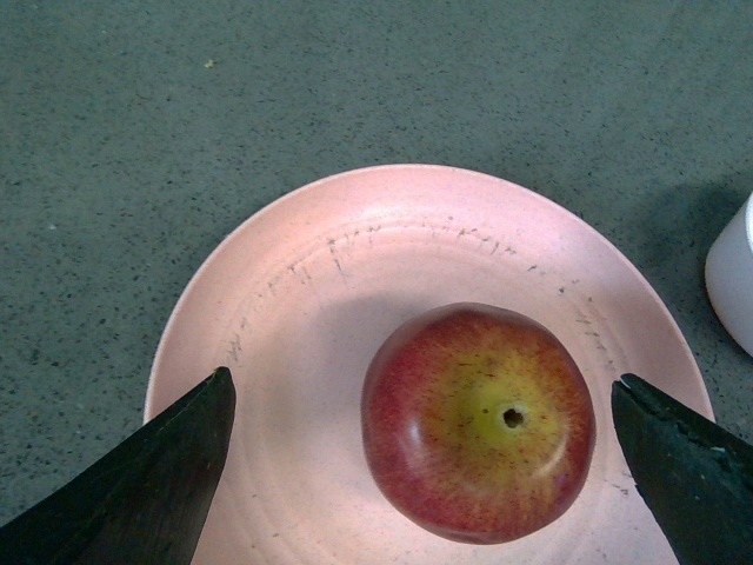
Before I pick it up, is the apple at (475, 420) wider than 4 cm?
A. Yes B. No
A
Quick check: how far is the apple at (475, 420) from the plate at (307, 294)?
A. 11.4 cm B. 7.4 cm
A
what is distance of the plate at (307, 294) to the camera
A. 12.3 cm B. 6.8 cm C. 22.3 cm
C
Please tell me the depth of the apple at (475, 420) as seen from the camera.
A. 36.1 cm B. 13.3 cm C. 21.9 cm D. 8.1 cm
B
